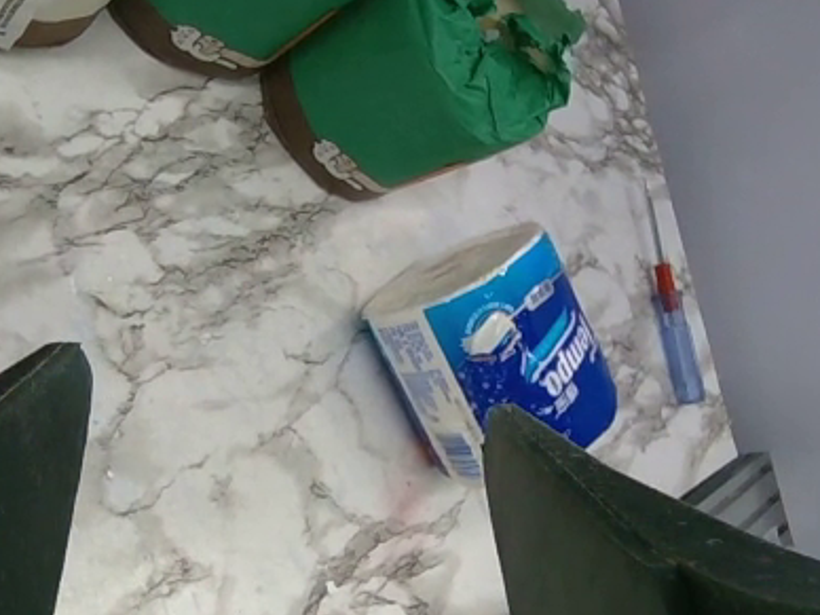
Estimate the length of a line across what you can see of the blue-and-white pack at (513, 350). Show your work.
Real size ~ 10.6 cm
Edge pixels: (405, 400), (585, 317)
Apparent size = sqrt((585 - 405)**2 + (400 - 317)**2) = 198 px
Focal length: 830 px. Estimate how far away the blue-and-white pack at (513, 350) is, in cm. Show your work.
Depth = focal length * real size / apparent size = 830 * 10.6 / 198 = 44.4 cm
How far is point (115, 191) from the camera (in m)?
0.395
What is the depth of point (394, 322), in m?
0.438
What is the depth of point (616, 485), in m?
0.102
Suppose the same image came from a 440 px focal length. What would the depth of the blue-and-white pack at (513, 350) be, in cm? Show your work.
Depth = focal length * real size / apparent size = 440 * 10.6 / 198 = 23.6 cm
